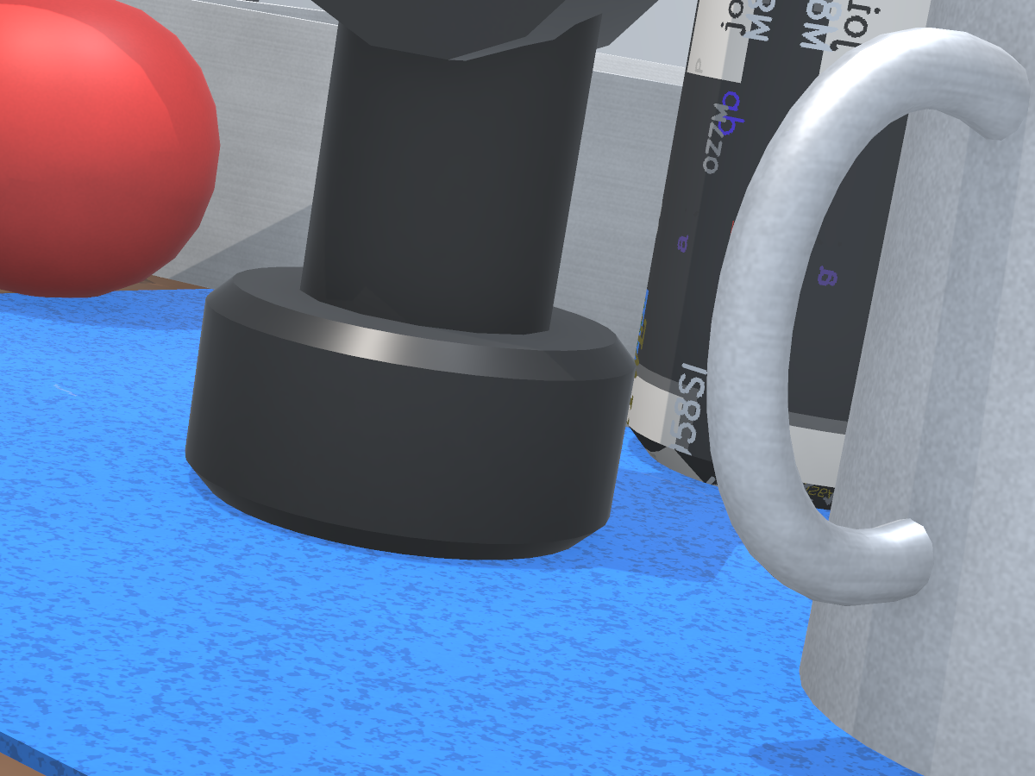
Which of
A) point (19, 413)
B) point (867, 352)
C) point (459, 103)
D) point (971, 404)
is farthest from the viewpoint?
point (19, 413)

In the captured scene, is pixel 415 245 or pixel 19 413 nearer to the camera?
pixel 415 245

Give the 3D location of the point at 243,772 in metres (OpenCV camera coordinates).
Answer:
(-0.031, 0.043, 0.228)

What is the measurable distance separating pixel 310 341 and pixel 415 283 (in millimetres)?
21

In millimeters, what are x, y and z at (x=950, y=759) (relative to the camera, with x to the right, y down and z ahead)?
(55, 47, 260)

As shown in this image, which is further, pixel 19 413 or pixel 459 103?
pixel 19 413

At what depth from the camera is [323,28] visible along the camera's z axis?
0.531m

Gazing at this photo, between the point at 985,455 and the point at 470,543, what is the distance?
0.315 feet

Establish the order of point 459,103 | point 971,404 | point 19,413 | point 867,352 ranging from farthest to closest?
point 19,413 > point 459,103 > point 867,352 > point 971,404

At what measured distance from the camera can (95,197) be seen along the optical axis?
463mm

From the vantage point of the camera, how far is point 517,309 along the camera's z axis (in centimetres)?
33.6

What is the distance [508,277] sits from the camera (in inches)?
13.12

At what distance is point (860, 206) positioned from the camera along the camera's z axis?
1.279ft

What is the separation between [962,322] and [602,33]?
11.6 centimetres

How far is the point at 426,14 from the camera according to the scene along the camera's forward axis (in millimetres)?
313

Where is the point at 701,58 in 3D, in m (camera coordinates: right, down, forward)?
(0.037, -0.066, 0.409)

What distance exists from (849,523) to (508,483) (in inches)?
2.54

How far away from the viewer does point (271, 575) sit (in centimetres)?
30.2

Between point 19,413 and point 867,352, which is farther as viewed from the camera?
point 19,413

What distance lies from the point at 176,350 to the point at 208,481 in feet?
0.422

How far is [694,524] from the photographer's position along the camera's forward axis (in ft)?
1.237

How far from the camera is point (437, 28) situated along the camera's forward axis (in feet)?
1.026
